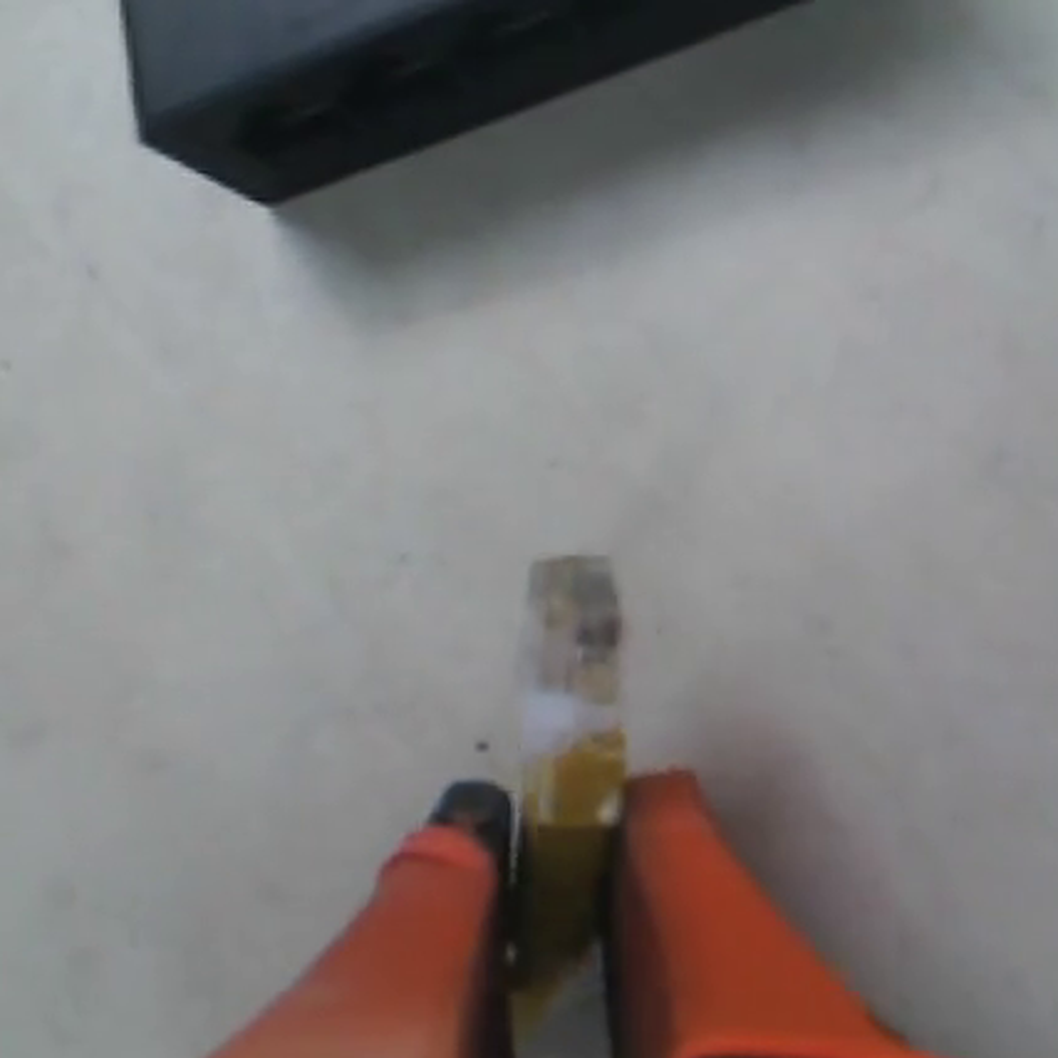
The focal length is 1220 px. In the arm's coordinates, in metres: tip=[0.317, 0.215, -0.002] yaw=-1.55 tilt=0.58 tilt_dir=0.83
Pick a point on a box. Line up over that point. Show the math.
Box: at (382, 75)
Going straight down, the gripper lands at: (568, 869)
Gap right in the picture ≈ -0.024 m
Gap up in the picture ≈ 0.084 m
Picture right, in the arm's axes = (cos(yaw), sin(yaw)) = (cos(-1.55), sin(-1.55)) = (0.021, -1.000)
Picture up, in the arm's axes = (-sin(yaw), cos(yaw)) = (1.000, 0.021)
Move = gap right × picture right + gap up × picture up = -0.024 × (0.021, -1.000) + 0.084 × (1.000, 0.021) = (0.083, 0.026) m
New position = tip + move = (0.317, 0.215) + (0.083, 0.026) = (0.400, 0.241) m
Length of the move = √(0.083² + 0.026²) = 0.087 m
Lined up before moving (within 0.02 m)? 0.087 ≥ 0.02, so no
